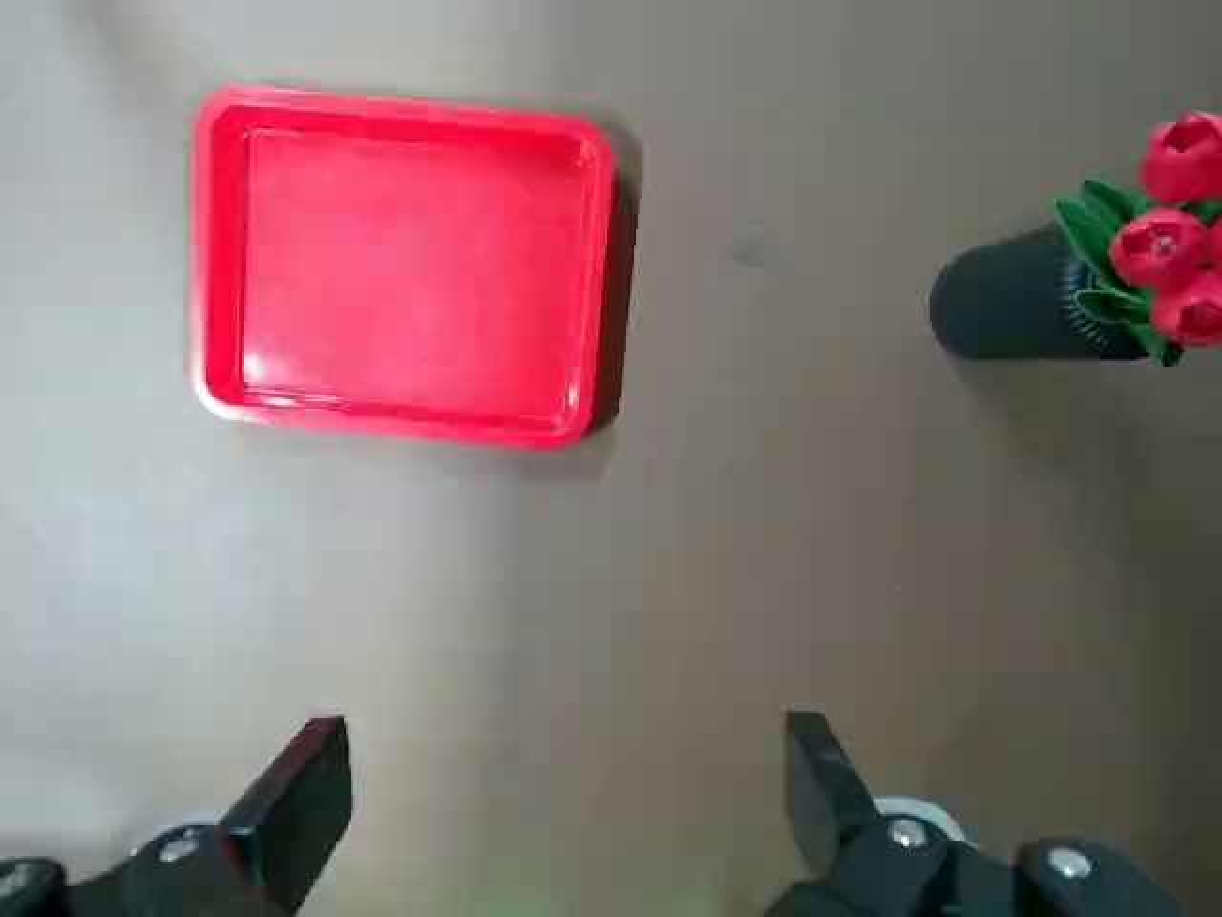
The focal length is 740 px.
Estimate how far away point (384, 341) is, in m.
0.629
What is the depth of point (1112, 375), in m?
0.636
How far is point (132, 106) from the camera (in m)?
0.604
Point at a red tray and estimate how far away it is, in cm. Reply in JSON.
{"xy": [401, 256], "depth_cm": 62.0}
